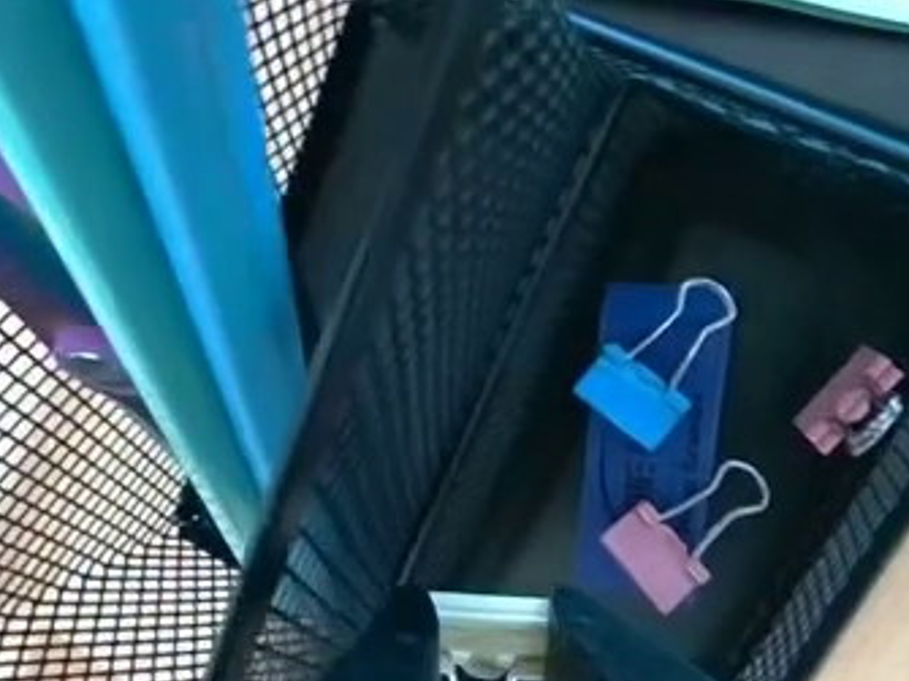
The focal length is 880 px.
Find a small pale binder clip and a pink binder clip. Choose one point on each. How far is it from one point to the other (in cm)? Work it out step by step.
Small pale binder clip: pixel (660, 562), depth: about 14.0 cm
Pink binder clip: pixel (853, 411), depth: about 13.0 cm
Difference across the image: about 3.5 cm
Depth difference = 14.0 - 13.0 = 1.0 cm
Straight-line distance = sqrt(difference across the image^2 + depth difference^2) = sqrt(3.5^2 + 1.0^2) = 3.6 cm
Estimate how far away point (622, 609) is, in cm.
15.1
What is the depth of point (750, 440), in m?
0.140
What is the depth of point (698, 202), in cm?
13.6
